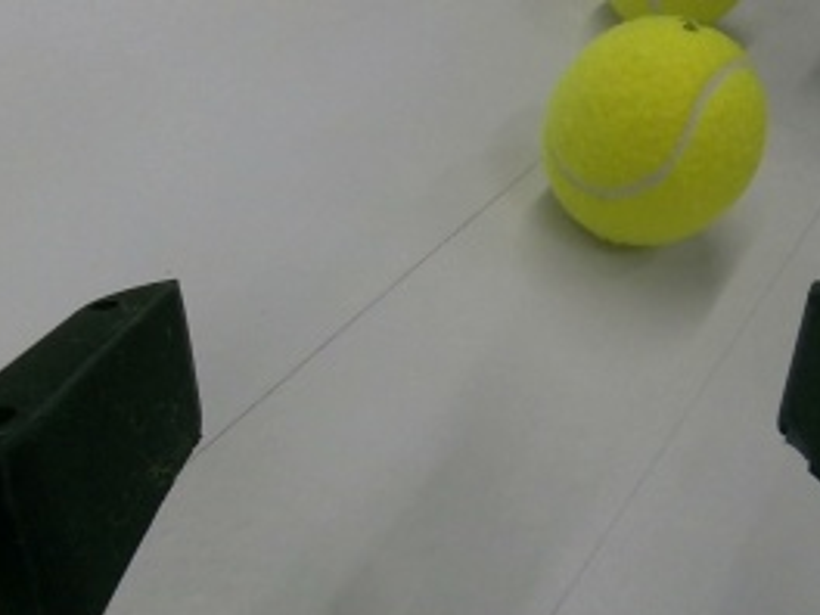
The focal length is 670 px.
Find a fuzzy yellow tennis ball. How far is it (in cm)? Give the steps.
Position in the image: (653, 132)
Endpoints: (580, 56), (729, 206)
Apparent size = √((729 - 580)² + (206 - 56)²) = 211 px
True size ≈ 6.0 cm
Depth = focal length · true size / apparent size = 670 · 6.0 / 211 = 19.1 cm
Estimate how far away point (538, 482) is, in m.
0.171
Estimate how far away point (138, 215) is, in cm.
21.0
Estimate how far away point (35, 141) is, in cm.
22.6
